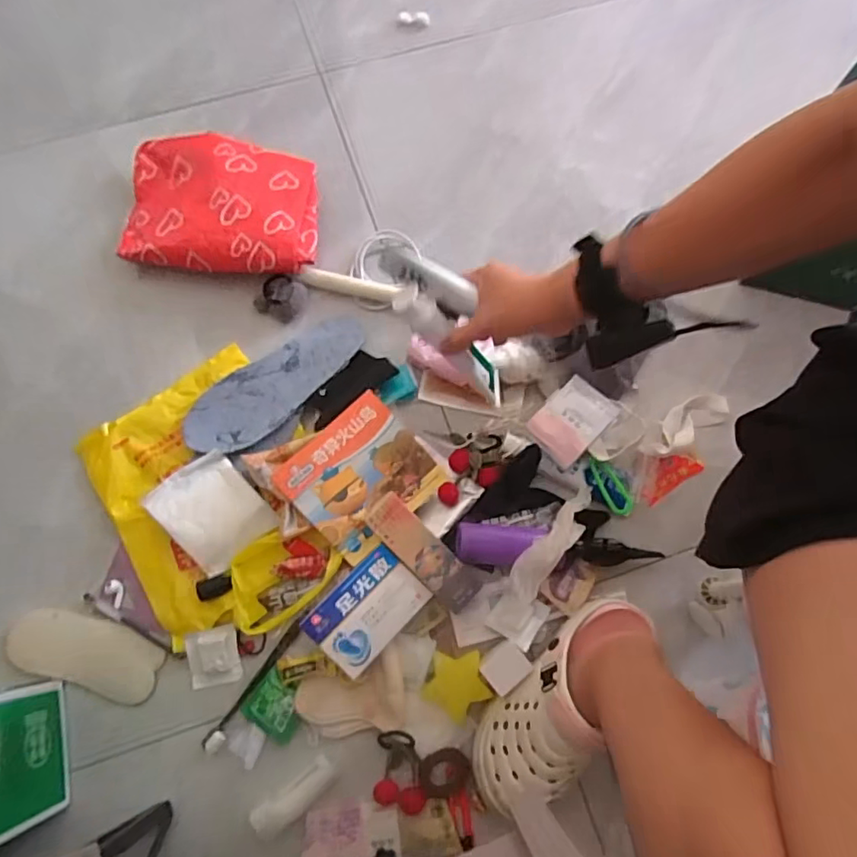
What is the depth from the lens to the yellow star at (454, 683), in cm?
60.6
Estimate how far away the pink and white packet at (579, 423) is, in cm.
66.7
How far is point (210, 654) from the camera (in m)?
0.61
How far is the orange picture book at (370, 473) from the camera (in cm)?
62.9
